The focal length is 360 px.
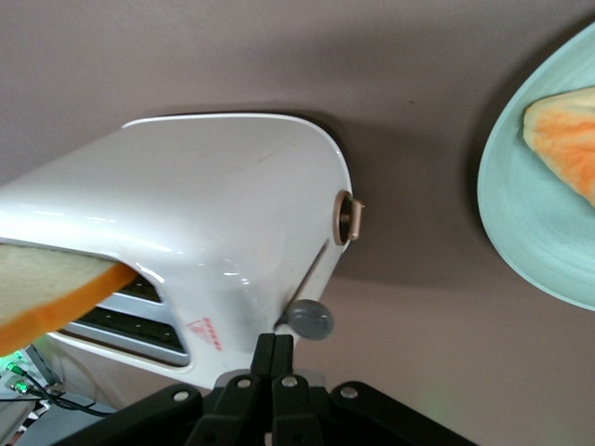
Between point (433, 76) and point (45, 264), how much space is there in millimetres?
251

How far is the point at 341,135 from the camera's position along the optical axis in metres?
0.27

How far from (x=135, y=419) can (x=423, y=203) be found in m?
0.24

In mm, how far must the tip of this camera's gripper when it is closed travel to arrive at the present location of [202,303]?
41

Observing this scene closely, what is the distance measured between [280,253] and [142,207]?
0.229ft

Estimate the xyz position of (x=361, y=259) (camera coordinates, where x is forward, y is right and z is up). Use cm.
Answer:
(32.6, 5.4, -3.3)

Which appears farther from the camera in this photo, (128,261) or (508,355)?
(508,355)

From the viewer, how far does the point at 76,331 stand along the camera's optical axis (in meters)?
0.26

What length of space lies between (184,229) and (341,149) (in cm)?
15.3

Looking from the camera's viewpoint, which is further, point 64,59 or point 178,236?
point 64,59

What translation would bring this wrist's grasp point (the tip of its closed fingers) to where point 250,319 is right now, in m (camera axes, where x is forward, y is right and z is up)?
(0.012, -0.014, 0.009)

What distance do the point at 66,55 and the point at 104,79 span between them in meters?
0.04

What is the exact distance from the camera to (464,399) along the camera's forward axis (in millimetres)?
377

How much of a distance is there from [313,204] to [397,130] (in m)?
0.09

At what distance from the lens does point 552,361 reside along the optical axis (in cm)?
30.9

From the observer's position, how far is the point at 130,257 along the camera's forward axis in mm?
166

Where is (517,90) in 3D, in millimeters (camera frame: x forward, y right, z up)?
(212, 129, 80)

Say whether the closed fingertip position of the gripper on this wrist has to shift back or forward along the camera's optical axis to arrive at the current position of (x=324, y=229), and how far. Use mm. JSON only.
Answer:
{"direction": "forward", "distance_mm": 73}

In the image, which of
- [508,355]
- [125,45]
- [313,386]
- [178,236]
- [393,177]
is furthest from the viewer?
[508,355]

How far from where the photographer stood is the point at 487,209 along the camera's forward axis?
0.24 metres

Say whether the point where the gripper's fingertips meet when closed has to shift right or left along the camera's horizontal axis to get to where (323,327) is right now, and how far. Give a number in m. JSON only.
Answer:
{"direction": "right", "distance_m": 0.020}

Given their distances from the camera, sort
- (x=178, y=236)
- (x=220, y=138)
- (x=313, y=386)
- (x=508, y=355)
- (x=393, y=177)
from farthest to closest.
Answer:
1. (x=508, y=355)
2. (x=393, y=177)
3. (x=220, y=138)
4. (x=178, y=236)
5. (x=313, y=386)

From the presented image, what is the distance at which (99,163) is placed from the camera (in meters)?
0.23

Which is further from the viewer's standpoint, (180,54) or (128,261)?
(180,54)

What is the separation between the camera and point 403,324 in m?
0.35

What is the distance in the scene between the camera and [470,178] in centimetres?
25.0

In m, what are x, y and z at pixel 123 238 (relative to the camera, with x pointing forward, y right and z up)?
(0.165, -0.083, -0.007)
